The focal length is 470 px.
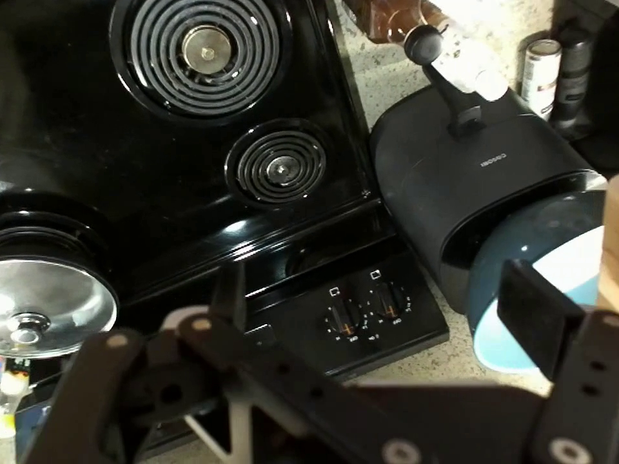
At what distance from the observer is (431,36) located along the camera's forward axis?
1.644ft

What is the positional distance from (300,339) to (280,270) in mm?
142

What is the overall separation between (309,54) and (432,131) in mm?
218

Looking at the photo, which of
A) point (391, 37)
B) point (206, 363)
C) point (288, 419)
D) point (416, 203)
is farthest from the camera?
point (416, 203)

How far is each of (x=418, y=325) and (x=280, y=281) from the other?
241mm

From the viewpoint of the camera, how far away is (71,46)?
55.2 cm

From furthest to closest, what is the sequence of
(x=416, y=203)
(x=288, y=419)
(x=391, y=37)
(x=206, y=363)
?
(x=416, y=203)
(x=391, y=37)
(x=206, y=363)
(x=288, y=419)

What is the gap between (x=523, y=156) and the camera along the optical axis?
2.126 feet

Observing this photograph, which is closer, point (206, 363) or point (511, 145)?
point (206, 363)

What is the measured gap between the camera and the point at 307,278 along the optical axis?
2.666 ft

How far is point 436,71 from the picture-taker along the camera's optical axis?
66.9 centimetres

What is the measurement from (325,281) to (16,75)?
1.736 ft

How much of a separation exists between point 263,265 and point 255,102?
314 millimetres

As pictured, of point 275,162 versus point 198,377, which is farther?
point 275,162

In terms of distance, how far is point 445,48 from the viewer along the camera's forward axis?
1.999 feet

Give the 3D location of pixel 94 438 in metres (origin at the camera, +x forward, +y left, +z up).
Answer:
(0.078, 0.036, -0.035)

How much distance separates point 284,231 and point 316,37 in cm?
35.1

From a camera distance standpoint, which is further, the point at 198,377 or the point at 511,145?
the point at 511,145

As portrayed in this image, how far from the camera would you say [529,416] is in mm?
91

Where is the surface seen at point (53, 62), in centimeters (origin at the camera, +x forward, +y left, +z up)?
(55.9, 31.0, 20.5)

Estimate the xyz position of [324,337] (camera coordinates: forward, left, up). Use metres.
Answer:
(0.747, -0.023, -0.166)

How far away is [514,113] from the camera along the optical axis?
2.297ft

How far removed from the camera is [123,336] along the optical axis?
0.105 m
